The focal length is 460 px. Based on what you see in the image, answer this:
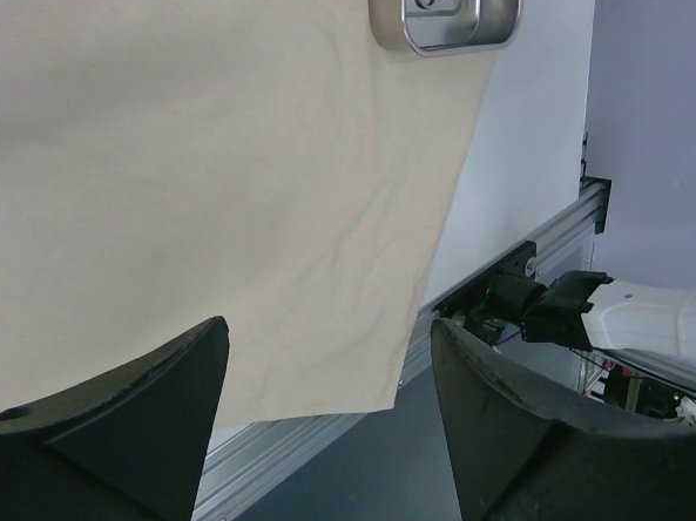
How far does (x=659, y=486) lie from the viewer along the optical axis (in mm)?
46

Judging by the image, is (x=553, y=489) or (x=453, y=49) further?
(x=453, y=49)

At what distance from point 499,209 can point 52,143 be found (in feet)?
1.569

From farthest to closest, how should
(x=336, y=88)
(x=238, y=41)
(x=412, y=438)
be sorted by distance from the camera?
(x=412, y=438), (x=336, y=88), (x=238, y=41)

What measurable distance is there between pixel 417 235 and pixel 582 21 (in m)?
0.366

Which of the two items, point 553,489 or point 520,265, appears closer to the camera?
point 553,489

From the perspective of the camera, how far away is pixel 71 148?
0.879 feet

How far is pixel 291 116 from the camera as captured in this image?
354mm

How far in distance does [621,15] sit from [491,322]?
459mm

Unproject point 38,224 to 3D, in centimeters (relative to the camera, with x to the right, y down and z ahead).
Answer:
(-18.1, -2.1, 26.7)

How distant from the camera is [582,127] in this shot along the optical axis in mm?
658

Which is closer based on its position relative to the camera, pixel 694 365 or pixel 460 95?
pixel 460 95

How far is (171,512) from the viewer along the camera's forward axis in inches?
3.95

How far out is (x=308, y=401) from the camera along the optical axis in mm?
449

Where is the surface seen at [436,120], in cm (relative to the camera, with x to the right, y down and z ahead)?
(8.6, -13.7, 45.6)

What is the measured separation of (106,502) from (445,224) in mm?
472

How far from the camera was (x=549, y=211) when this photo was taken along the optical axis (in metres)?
0.665

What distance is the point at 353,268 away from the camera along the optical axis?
1.443ft

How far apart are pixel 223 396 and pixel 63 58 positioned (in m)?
0.264

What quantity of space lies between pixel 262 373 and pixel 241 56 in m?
0.253

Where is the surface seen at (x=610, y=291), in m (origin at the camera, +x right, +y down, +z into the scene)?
(0.278, 0.033, 0.485)

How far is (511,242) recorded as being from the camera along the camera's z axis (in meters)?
0.620

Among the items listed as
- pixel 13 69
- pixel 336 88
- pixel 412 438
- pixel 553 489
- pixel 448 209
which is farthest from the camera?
pixel 412 438
